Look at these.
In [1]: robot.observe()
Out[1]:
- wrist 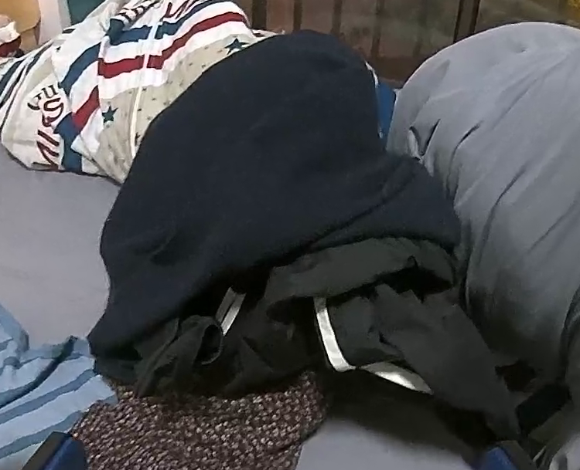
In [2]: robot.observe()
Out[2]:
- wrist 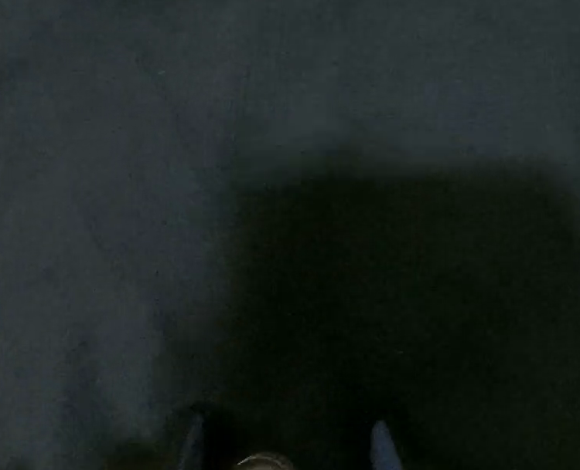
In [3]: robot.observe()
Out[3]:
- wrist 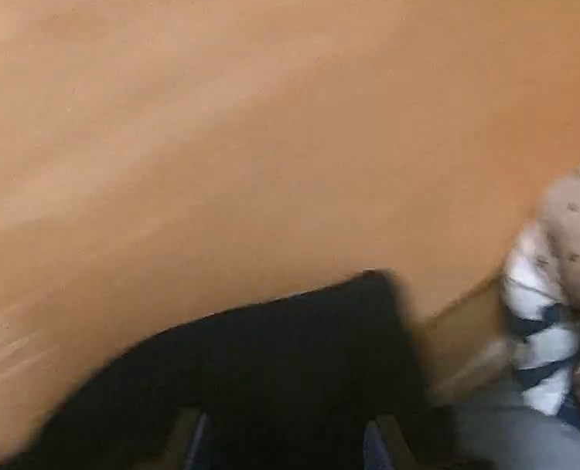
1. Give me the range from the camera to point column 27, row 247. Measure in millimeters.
141
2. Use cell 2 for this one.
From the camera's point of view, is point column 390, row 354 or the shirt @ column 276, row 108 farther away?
shirt @ column 276, row 108
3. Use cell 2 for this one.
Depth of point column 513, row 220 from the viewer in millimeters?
111
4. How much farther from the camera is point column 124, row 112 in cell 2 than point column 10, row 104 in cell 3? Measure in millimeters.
21
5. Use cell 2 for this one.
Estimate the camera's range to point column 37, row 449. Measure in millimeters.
112
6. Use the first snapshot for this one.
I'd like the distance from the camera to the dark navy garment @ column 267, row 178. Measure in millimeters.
278
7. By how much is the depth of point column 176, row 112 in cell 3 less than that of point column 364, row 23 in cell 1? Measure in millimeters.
1175
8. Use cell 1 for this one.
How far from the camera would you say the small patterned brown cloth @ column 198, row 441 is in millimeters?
340
